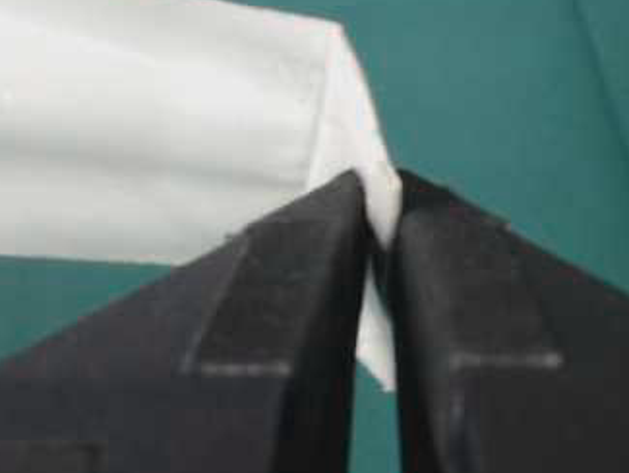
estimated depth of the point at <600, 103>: 35.7 centimetres.
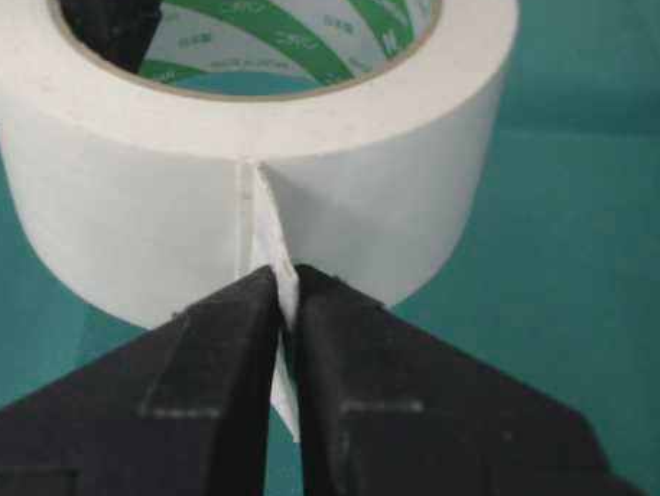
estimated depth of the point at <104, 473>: 7.6 centimetres.
